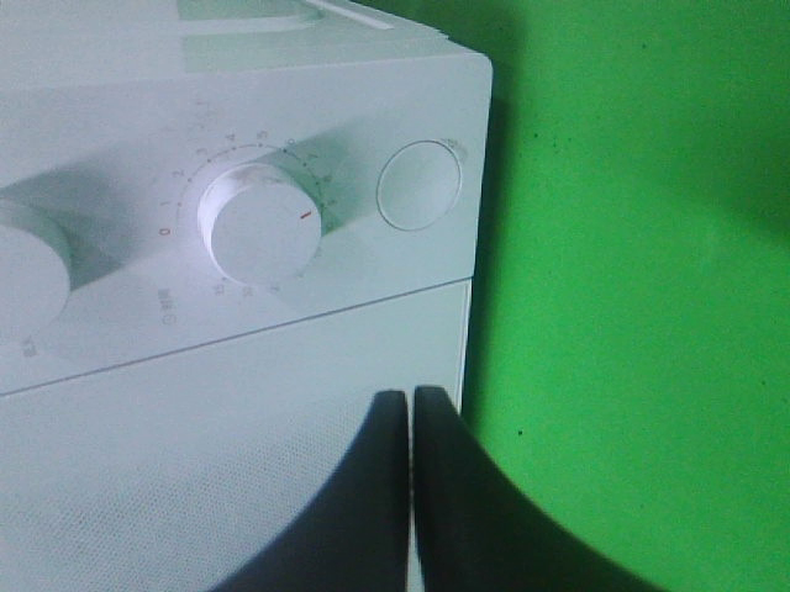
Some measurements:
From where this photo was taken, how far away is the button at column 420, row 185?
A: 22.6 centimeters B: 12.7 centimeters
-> A: 22.6 centimeters
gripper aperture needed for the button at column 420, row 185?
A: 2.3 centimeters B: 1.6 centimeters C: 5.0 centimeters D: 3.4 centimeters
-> D: 3.4 centimeters
